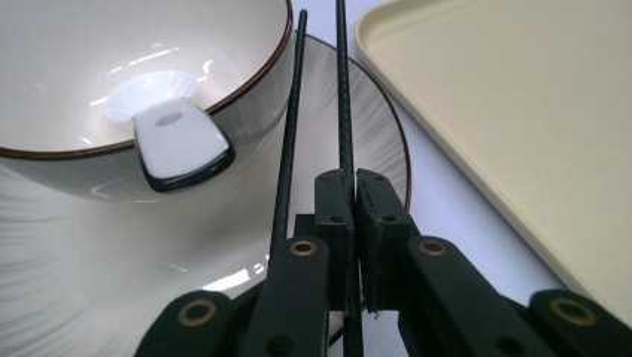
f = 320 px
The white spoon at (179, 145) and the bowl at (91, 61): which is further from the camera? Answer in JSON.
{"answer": "bowl"}

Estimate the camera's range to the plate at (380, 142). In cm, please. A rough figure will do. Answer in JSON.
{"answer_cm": 14}

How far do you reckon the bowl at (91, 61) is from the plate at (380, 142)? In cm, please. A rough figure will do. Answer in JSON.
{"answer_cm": 13}

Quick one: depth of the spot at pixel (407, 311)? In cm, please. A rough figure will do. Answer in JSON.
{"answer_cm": 7}

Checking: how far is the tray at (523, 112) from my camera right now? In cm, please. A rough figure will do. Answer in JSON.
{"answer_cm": 18}

